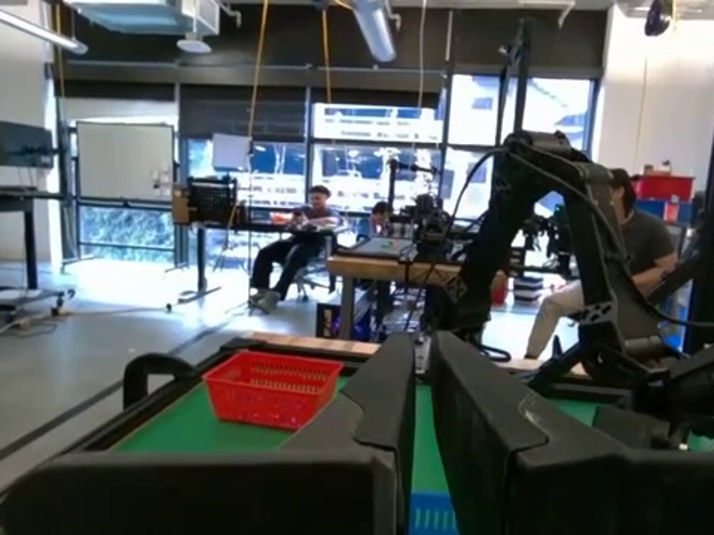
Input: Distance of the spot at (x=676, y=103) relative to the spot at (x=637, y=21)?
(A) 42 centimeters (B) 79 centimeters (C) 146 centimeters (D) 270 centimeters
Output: B
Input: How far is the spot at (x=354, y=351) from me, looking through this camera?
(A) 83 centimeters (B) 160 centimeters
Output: A
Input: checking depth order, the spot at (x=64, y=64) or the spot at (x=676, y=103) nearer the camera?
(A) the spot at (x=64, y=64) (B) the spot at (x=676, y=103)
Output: B
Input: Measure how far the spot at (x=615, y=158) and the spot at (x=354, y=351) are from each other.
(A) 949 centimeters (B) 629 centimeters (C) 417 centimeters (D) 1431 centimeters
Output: C
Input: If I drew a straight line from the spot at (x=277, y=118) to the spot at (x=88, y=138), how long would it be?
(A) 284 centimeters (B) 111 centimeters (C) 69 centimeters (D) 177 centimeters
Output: D
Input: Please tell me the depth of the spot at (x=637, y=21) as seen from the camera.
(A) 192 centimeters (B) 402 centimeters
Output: B
